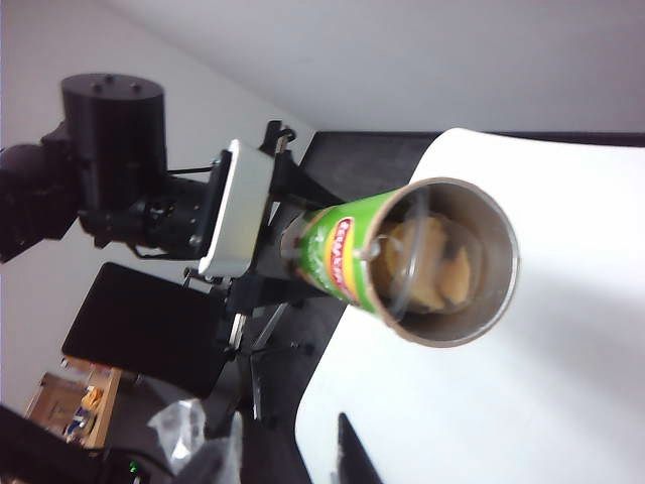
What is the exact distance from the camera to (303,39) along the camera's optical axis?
1.533 meters

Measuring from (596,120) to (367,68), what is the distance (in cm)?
71.4

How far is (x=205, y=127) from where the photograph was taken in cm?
273.5

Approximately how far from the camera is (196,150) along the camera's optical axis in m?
2.742

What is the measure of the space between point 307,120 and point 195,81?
729 mm

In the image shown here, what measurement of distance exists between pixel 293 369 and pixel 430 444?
1879 mm

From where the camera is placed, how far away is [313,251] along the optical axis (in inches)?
9.90

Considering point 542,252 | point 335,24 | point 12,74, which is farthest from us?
point 12,74

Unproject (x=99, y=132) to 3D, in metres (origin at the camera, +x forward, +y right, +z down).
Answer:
(0.282, -0.140, -0.066)

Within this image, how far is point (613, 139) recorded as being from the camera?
1168mm

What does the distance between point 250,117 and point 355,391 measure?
2532mm

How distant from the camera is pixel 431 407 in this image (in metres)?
0.422

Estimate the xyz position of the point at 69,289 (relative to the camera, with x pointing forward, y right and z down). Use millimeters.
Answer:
(2483, -1397, 266)

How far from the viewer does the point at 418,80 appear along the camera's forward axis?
142.9 cm

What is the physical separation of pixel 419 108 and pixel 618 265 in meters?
1.461

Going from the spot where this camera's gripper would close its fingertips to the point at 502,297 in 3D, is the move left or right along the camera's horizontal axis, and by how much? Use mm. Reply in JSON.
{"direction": "right", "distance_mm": 80}

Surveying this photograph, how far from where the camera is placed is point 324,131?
10.194 ft

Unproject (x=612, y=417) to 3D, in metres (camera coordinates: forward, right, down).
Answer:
(0.286, 0.177, 0.110)

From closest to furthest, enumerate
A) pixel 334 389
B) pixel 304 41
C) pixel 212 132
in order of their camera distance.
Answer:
pixel 334 389 → pixel 304 41 → pixel 212 132

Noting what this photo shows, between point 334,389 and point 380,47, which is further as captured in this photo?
point 380,47

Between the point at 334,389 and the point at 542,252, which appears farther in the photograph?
the point at 334,389

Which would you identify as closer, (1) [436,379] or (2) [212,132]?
(1) [436,379]

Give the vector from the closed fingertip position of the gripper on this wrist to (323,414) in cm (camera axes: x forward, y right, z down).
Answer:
(48.3, 0.2, 18.3)

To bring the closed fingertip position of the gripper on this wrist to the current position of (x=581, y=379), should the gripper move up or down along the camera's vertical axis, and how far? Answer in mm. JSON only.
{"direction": "down", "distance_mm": 57}

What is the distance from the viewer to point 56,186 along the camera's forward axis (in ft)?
0.995

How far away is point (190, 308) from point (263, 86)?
1339mm

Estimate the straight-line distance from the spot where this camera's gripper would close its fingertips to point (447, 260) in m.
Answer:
0.124
